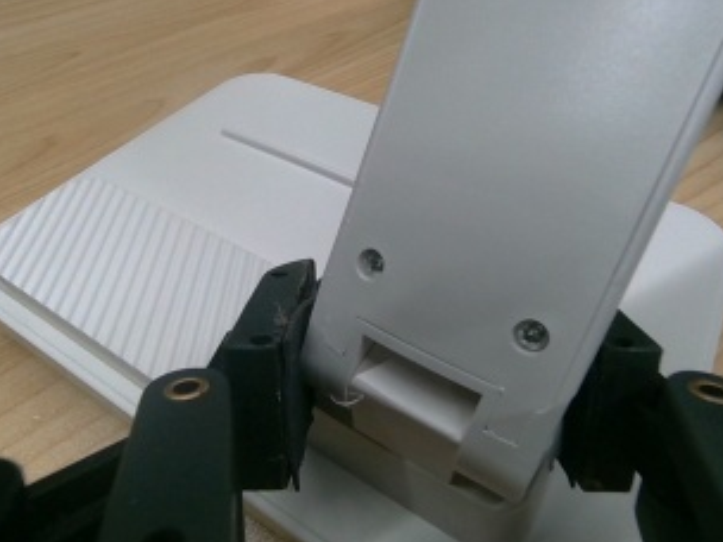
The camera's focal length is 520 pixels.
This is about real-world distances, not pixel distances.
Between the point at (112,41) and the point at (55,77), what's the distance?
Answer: 1.3 inches
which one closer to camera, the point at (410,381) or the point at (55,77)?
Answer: the point at (410,381)
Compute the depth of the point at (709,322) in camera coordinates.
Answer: 4.6 inches
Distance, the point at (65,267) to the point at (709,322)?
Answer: 6.1 inches
